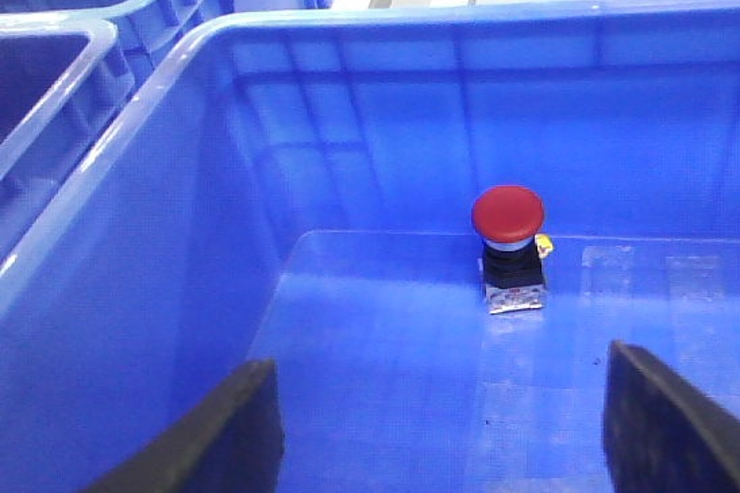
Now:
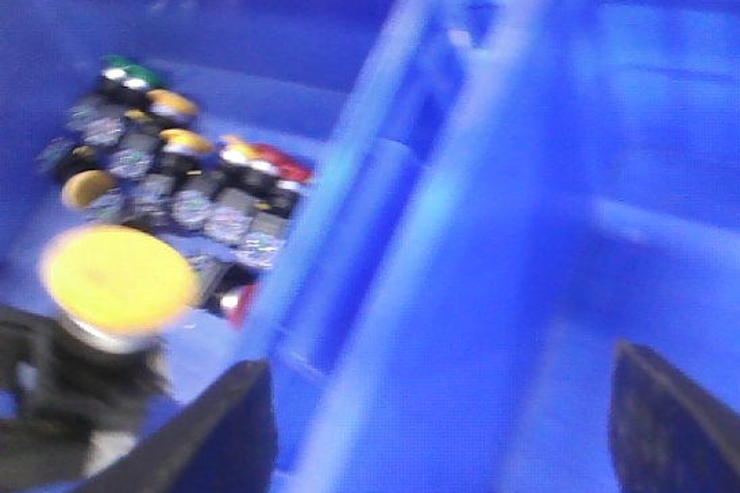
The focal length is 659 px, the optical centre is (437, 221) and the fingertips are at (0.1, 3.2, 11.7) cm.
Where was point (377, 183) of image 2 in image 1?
[22, 213]
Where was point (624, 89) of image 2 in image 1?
[286, 169]
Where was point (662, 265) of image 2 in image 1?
[327, 316]
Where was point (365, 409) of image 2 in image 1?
out of view
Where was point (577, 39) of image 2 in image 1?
[233, 116]
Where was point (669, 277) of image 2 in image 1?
[332, 323]
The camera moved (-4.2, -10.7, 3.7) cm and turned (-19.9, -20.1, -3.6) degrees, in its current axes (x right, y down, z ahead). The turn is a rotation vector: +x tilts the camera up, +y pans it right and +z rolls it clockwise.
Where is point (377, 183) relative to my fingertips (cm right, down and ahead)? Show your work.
Same point in image 1: (22, 213)
Lens distortion: small
Without the rotation = (22, 213) rotated by (19.9, 20.1, 3.6) degrees = (289, -28)
Disparity in y = -28 - 183 = -211 px
Pixels from centre = -28 - 221 = -249 px
Depth = (focal length * move down - pixels from centre * move ahead) / disparity = (659 * (-10.7) - (-249) * 3.7) / (-211) = (-7051.3 - (-921.3)) / (-211) = -6130 / (-211) = 29.1 cm
Right of the camera = (x - centre x) * depth / focal length = (377 - 437) * 29.1 / 659 = -2.6 cm
Down from the camera = (y - centre y) * depth / focal length = (183 - 221) * 29.1 / 659 = -1.7 cm
From the fingertips = (right, down, depth) - fingertips = (-2.6, -1.7, 29.1) - (0.1, 3.2, 11.7) = (-2.7, -4.9, 17.4) cm
Between the fingers? no
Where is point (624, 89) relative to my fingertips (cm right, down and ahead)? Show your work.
Same point in image 1: (286, 169)
Lens distortion: small
Without the rotation = (286, 169) rotated by (19.9, 20.1, 3.6) degrees = (531, -80)
Disparity in y = -80 - 89 = -169 px
Pixels from centre = -80 - 221 = -301 px
Depth = (focal length * move down - pixels from centre * move ahead) / disparity = (659 * (-10.7) - (-301) * 3.7) / (-169) = (-7051.3 - (-1113.7)) / (-169) = -5937.6 / (-169) = 35.1 cm
Right of the camera = (x - centre x) * depth / focal length = (624 - 437) * 35.1 / 659 = 10.0 cm
Down from the camera = (y - centre y) * depth / focal length = (89 - 221) * 35.1 / 659 = -7.0 cm
From the fingertips = (right, down, depth) - fingertips = (10.0, -7.0, 35.1) - (0.1, 3.2, 11.7) = (9.9, -10.2, 23.4) cm
Between the fingers? no
